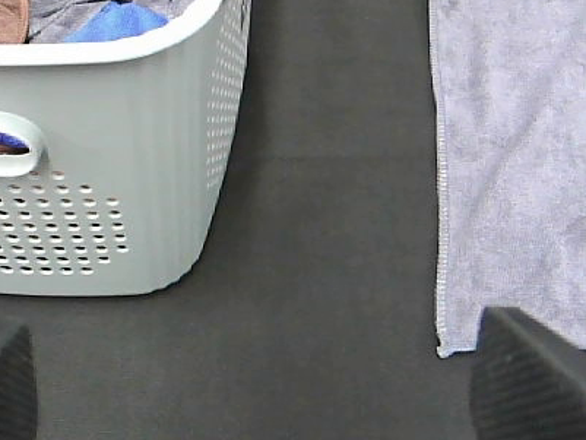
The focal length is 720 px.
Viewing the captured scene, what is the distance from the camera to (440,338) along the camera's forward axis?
15.78 inches

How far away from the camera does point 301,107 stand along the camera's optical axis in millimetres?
499

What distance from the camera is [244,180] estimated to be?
0.458 metres

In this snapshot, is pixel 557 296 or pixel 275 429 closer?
pixel 275 429

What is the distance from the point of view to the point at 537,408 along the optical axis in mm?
102

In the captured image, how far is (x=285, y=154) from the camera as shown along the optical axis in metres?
0.473

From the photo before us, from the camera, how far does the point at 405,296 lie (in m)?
0.416

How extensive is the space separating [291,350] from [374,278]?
0.067m

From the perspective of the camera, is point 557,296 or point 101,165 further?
point 557,296

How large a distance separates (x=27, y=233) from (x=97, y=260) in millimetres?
39

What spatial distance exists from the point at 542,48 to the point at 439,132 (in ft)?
0.409

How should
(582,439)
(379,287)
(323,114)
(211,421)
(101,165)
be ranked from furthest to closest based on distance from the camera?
(323,114)
(379,287)
(211,421)
(101,165)
(582,439)

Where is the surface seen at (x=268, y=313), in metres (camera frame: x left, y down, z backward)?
(0.014, 0.052, -0.403)

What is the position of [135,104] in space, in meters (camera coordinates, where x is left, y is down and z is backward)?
(0.060, -0.044, -0.270)

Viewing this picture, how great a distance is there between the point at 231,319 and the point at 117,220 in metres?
0.100

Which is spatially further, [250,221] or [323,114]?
[323,114]

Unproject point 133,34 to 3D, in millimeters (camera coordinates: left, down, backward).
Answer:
(99, -116, -440)

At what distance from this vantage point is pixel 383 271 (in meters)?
0.425

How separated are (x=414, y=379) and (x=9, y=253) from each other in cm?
21.6

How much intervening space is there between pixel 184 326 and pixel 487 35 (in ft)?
1.067

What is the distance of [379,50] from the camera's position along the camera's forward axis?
53.9 centimetres

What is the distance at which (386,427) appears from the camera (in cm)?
37.2

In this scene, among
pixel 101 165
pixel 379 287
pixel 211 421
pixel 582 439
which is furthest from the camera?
pixel 379 287
